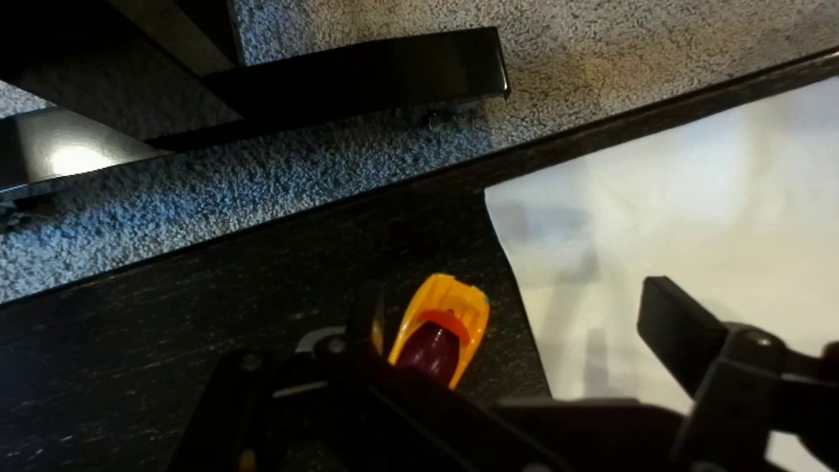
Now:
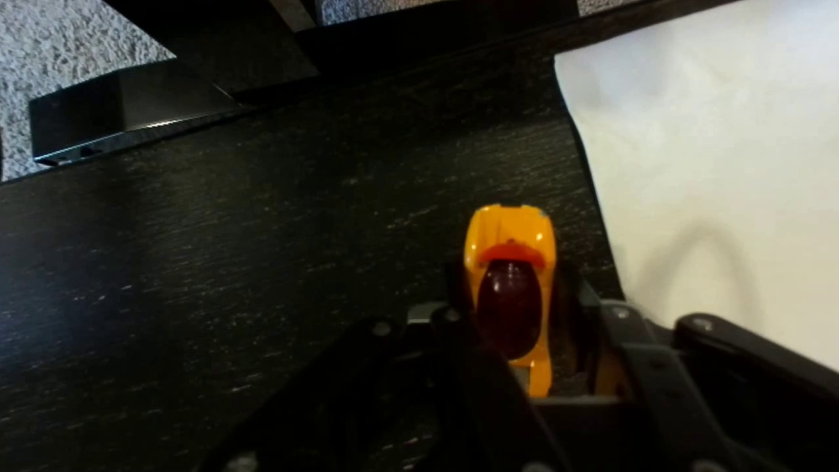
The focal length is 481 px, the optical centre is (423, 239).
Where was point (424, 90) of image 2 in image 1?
[363, 224]
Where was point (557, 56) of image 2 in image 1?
[486, 188]
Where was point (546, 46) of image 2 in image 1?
[475, 178]
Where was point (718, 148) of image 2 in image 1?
[630, 272]
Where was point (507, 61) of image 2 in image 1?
[441, 194]
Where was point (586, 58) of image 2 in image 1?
[513, 189]
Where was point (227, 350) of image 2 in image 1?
out of view
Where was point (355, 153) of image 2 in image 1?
[298, 288]
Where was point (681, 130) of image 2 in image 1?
[598, 256]
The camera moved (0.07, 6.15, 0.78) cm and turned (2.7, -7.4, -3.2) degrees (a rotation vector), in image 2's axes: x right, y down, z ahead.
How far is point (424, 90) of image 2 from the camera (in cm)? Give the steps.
Match in image 1: (363, 224)
Lens distortion: small
With the camera's turn undone = (363, 224) rotated by (-2.7, 7.4, 3.2) degrees = (426, 245)
Parallax in y = 245 - 90 = 155 px
Pixels from centre = 245 - 239 = 6 px
Depth = (focal length * move down - pixels from centre * move ahead) / parallax = (481 * 6.15 - 6 * 0.78) / 155 = (2958.15 - 4.68) / 155 = 2953.47 / 155 = 19.1 cm
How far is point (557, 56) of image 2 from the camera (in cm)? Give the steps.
Match in image 1: (486, 188)
Lens distortion: small
With the camera's turn undone = (486, 188) rotated by (-2.7, 7.4, 3.2) degrees = (552, 215)
Parallax in y = 215 - 56 = 159 px
Pixels from centre = 215 - 239 = -24 px
Depth = (focal length * move down - pixels from centre * move ahead) / parallax = (481 * 6.15 - (-24) * 0.78) / 159 = (2958.15 - (-18.72)) / 159 = 2976.87 / 159 = 18.7 cm
